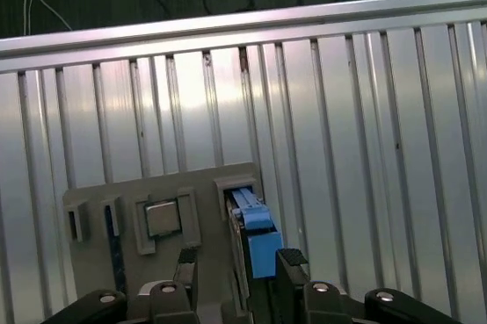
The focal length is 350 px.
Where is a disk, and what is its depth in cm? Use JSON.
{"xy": [255, 239], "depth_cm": 21.7}
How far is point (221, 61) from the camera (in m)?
0.382
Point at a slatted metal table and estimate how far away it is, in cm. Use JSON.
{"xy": [359, 135], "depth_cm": 38.7}
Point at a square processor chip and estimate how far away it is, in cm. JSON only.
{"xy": [163, 219], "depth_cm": 35.6}
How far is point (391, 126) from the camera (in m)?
0.389
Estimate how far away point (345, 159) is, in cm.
38.4
